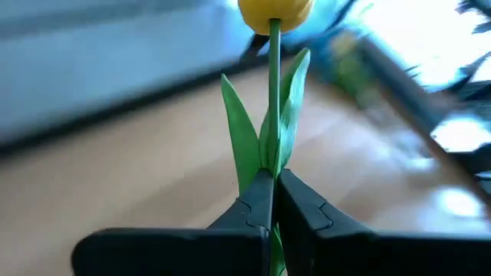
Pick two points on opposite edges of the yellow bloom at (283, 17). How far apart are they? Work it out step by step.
Actual size ≈ 3.0 cm
Opposite edges: (243, 17), (307, 17)
Size in the image = 307 - 243 = 64 px
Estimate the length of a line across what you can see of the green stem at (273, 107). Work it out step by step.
Actual size ≈ 6.7 cm
Opposite edges: (272, 166), (275, 18)
Size in the image = √((275 - 272)² + (166 - 18)²) = 148 px
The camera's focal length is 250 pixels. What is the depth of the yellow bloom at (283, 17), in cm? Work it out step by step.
Distance from the camera = focal length · actual size / size in the image = 250 · 3.0 / 64 = 11.7 cm
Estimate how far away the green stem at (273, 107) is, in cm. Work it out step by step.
Distance from the camera = focal length · actual size / size in the image = 250 · 6.7 / 148 = 11.3 cm
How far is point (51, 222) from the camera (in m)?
0.223
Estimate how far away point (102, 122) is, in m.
0.277
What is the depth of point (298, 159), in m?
0.343
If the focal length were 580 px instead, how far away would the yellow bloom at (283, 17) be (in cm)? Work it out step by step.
Distance from the camera = focal length · actual size / size in the image = 580 · 3.0 / 64 = 27.2 cm
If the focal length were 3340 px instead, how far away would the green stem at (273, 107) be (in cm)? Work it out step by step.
Distance from the camera = focal length · actual size / size in the image = 3340 · 6.7 / 148 = 151.2 cm
